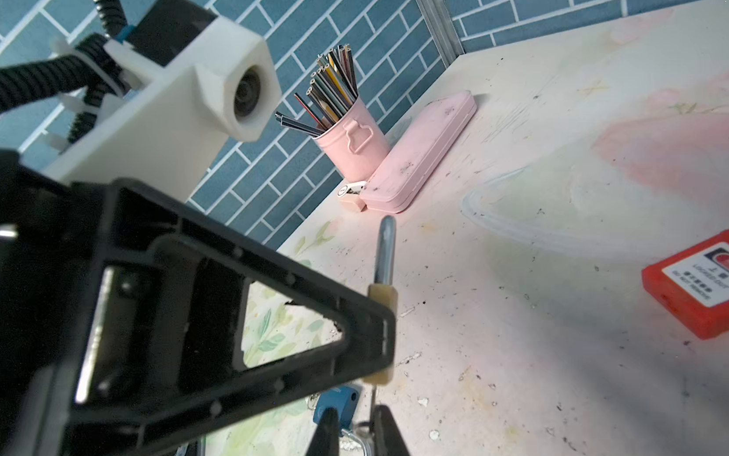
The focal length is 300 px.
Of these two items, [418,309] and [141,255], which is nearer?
[141,255]

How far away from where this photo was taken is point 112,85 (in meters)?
0.12

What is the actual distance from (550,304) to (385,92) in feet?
1.81

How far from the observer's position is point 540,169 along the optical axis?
1.018ft

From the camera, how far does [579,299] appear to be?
212 millimetres

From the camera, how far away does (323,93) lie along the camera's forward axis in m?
0.40

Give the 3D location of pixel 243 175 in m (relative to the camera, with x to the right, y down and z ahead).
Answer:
(-0.239, -0.094, 0.584)

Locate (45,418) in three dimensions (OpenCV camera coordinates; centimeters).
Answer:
(-6.6, 3.7, 5.6)

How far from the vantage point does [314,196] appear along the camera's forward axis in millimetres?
659

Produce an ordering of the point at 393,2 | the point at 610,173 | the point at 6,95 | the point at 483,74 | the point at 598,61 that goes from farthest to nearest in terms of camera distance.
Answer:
the point at 393,2, the point at 483,74, the point at 598,61, the point at 610,173, the point at 6,95

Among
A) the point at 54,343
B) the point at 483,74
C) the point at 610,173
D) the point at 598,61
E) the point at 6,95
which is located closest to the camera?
the point at 54,343

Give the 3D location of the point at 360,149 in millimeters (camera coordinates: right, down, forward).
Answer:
(-6, -108, 456)

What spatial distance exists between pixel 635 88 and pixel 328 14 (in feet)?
1.58

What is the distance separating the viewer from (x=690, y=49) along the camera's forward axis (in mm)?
298

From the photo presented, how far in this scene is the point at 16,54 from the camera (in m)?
0.41

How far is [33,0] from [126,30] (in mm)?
514

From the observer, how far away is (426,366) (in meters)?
0.24

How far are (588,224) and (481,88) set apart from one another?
0.32 meters

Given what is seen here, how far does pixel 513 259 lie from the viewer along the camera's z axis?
0.26 meters

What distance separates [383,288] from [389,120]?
64.1 centimetres

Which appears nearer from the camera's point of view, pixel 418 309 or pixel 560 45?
pixel 418 309

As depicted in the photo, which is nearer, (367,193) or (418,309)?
(418,309)

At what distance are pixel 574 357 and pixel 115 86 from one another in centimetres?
27.6
